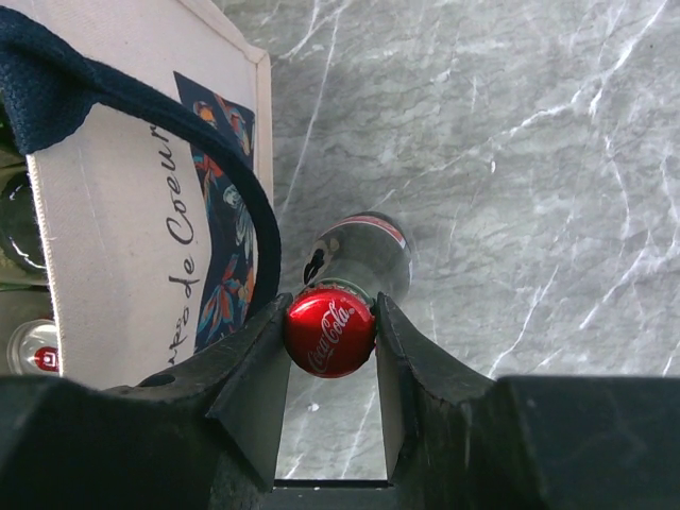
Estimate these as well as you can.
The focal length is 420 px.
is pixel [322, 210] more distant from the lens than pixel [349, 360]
yes
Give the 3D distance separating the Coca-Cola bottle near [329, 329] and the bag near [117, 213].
8.2 centimeters
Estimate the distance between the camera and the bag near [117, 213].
13.8 centimeters
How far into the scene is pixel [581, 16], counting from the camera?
32.4 centimeters
